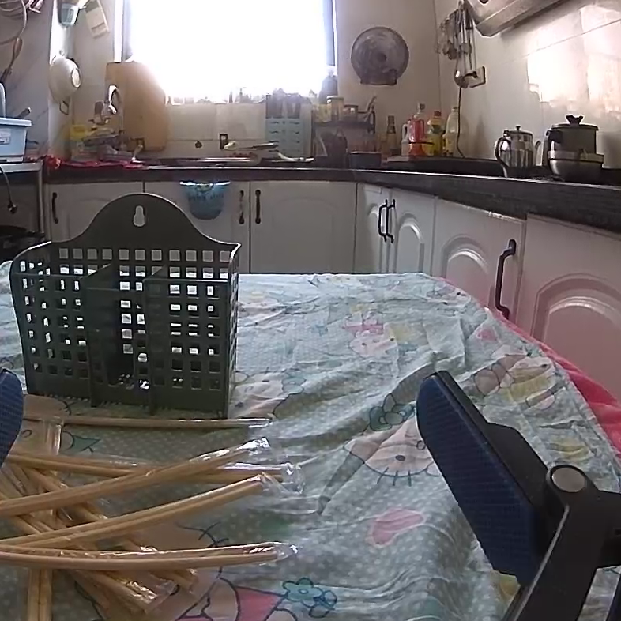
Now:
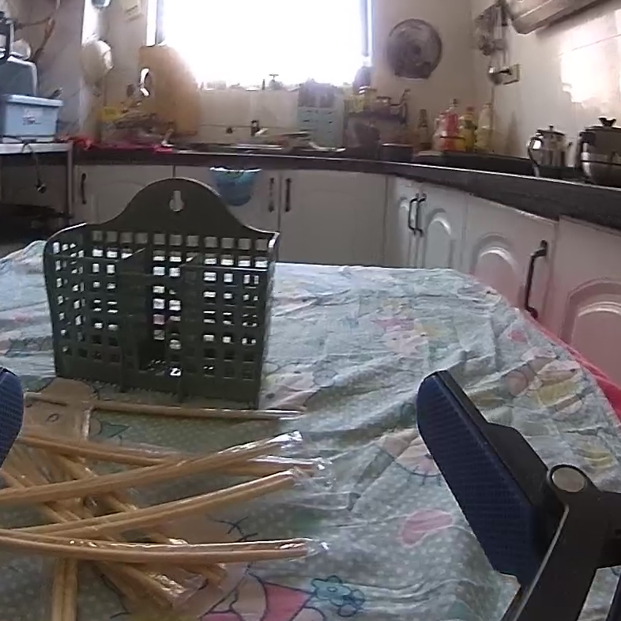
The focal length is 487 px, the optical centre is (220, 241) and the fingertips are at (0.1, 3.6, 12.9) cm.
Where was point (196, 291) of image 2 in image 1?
[161, 305]
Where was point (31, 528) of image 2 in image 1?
[5, 540]
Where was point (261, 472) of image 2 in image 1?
[230, 478]
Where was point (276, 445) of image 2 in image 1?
[244, 452]
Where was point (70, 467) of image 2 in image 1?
[43, 480]
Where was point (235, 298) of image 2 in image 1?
[200, 309]
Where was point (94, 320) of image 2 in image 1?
[63, 336]
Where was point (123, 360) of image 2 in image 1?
[92, 375]
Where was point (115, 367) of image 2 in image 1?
[85, 382]
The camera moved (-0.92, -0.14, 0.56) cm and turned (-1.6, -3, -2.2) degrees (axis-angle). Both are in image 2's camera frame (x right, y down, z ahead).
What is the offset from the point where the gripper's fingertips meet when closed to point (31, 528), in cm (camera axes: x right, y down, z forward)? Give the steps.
Same point in image 1: (5, 540)
Lens distortion: too large to triangulate
Depth by eye ≈ 18.4 cm
Right of the camera ≈ -8.8 cm
Down from the camera ≈ 13.4 cm
Offset = (right, down, depth) - fingertips = (-8.8, 13.4, 18.4) - (0.1, 3.6, 12.9) = (-8.9, 9.8, 5.5) cm
If I closed now, would that point be between the fingertips? no
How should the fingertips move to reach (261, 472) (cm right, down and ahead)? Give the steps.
Same point in image 1: (230, 478)
Lens distortion: too large to triangulate
Depth by eye ≈ 25.5 cm
Right of the camera ≈ 2.3 cm
Down from the camera ≈ 13.2 cm
Offset = (right, down, depth) - fingertips = (2.3, 13.2, 25.5) - (0.1, 3.6, 12.9) = (2.2, 9.6, 12.6) cm
If I closed now, would that point be between the fingertips? no
